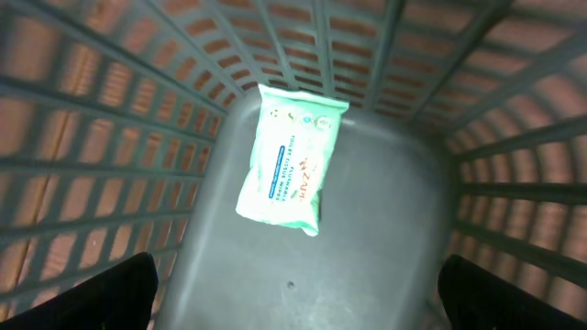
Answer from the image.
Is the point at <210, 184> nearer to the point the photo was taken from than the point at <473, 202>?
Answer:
No.
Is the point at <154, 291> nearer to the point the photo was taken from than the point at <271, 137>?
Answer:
Yes.
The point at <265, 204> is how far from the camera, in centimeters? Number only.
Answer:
27.3
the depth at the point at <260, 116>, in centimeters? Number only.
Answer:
27.6
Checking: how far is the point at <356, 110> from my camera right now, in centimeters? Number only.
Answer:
26.1
